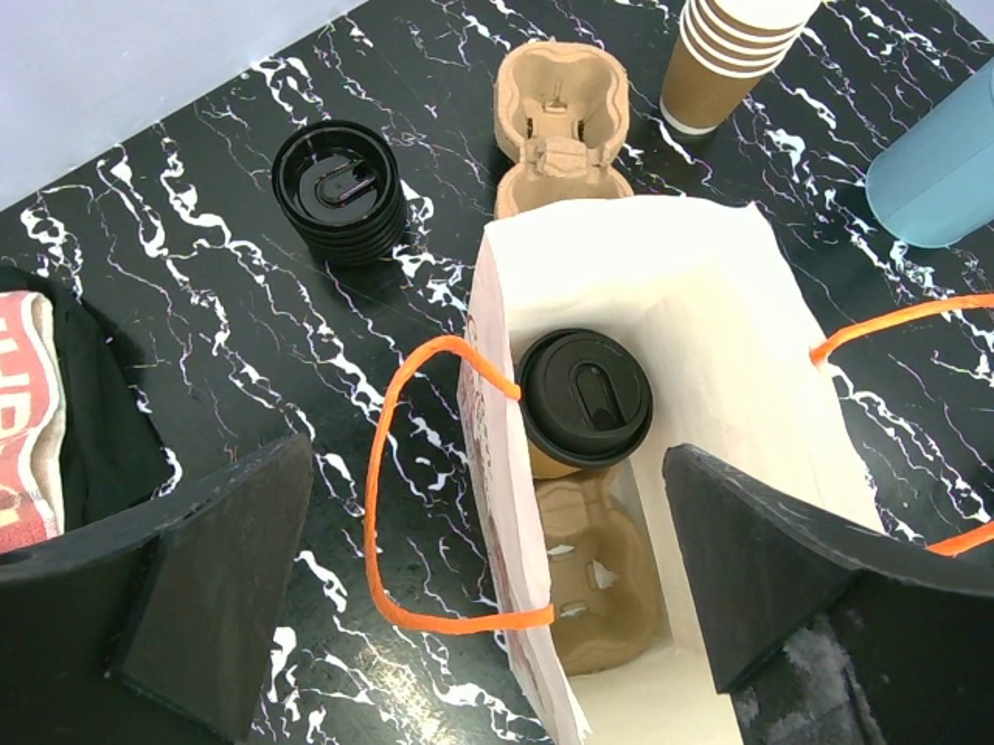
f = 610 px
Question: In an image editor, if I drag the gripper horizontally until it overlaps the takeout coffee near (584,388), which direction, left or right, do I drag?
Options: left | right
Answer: right

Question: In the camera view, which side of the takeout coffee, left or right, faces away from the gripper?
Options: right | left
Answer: right

